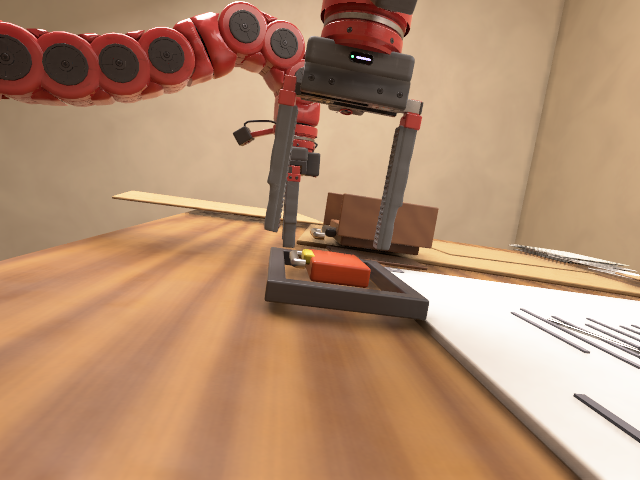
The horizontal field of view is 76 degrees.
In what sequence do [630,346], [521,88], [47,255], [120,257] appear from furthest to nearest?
[521,88]
[120,257]
[47,255]
[630,346]

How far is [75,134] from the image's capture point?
2.345 meters

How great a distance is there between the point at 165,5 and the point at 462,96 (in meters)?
1.841

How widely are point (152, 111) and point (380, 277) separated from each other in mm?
2375

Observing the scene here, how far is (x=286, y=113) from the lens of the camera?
0.312 metres

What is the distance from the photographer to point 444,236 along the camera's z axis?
265.3 centimetres

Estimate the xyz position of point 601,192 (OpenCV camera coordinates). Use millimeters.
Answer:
(1417, -239, 2043)

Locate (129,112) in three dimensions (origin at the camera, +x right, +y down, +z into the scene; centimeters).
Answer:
(-110.8, -74.1, 236.0)

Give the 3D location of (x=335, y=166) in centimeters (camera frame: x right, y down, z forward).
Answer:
(9.6, -45.7, 252.2)

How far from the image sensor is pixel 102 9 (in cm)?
227.7

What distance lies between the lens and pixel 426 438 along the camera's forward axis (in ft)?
0.523

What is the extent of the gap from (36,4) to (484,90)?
2.646 meters

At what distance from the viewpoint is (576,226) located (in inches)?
85.79

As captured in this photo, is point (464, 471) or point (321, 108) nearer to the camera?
point (464, 471)

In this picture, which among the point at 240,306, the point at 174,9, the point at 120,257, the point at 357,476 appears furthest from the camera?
the point at 174,9

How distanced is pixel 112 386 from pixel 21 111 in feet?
9.150

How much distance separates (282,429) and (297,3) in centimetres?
266.6

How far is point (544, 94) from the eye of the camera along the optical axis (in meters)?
2.602

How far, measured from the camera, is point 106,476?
11.5cm

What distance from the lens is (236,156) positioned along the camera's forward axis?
2453mm

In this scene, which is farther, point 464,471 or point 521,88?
point 521,88

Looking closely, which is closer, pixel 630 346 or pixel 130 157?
pixel 630 346

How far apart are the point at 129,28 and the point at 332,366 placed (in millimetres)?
2676
